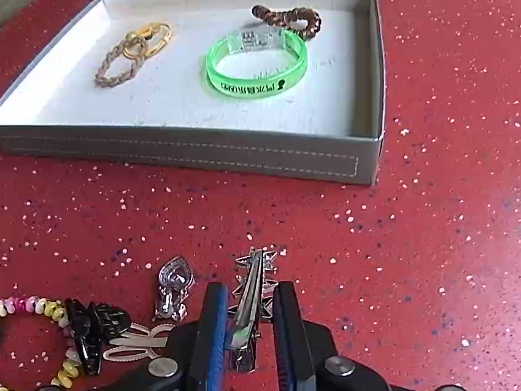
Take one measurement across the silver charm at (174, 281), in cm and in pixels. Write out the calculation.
Physical size ≈ 3.3 cm
Opposite edges: (171, 321), (177, 256)
Size in pixels = √((177 - 171)² + (321 - 256)²) = 65 px
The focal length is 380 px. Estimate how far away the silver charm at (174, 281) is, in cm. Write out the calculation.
Distance from the camera = focal length × physical size / size in pixels = 380 × 3.3 / 65 = 19.3 cm
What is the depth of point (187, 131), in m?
0.197
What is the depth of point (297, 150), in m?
0.190
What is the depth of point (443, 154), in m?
0.207
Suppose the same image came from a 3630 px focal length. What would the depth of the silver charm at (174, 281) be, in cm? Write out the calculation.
Distance from the camera = focal length × physical size / size in pixels = 3630 × 3.3 / 65 = 184.3 cm
